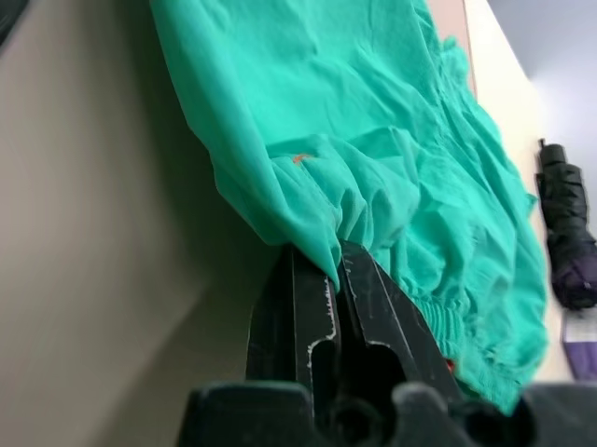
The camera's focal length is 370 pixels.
which is nearer, the point at x=375, y=117 or the point at x=240, y=106
The point at x=240, y=106.
Depth ordering question: the point at x=76, y=130 in front of the point at x=434, y=285 relative to the camera? Yes or no?
Yes.
Which is closer to where the photo was taken from, the point at x=358, y=52 or the point at x=24, y=101?
The point at x=24, y=101.
How far do you reckon the point at x=106, y=342 is from the point at x=375, y=117? Use centimeters.
14.6cm.
Camera distance of the point at x=106, y=342? Use centimeters.
8.4cm.
